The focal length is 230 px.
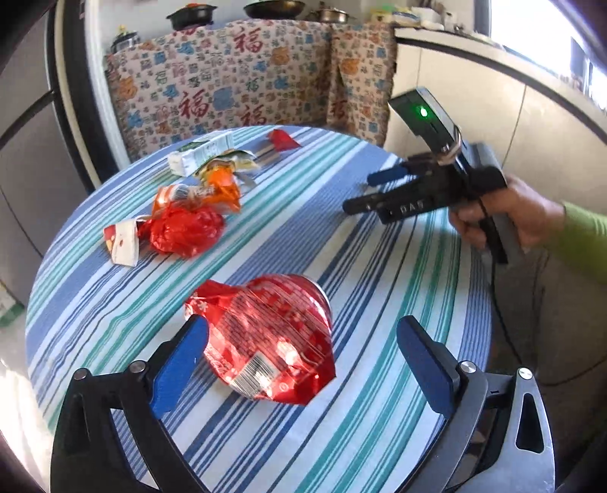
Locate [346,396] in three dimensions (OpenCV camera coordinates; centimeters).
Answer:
(3.0, 9.7, 13.0)

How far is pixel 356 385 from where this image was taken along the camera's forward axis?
13.5 cm

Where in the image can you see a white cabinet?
(531, 125)

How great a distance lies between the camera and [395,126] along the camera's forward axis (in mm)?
804

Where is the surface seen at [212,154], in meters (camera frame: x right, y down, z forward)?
(-0.146, -0.157, 0.343)

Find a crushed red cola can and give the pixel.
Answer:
(265,333)

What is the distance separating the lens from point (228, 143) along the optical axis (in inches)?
14.21

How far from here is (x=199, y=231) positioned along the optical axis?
8.03 inches

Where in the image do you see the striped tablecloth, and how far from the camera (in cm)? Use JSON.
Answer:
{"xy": [379, 303], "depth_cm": 17.9}

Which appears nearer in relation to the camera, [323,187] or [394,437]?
[394,437]

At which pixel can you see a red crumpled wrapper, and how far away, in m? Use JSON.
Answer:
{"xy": [182, 231], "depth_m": 0.199}

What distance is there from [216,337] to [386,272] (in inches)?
5.98

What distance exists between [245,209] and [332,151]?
0.20 m

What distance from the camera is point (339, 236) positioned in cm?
23.0

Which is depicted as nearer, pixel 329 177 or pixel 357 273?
pixel 357 273

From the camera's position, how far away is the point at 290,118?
0.93 meters

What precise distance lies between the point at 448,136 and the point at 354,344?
17.7 cm

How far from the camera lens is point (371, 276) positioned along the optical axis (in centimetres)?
19.8

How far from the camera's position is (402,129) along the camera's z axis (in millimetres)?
785

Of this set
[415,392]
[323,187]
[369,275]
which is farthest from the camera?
[323,187]

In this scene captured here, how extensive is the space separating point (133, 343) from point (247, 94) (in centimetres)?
91.8
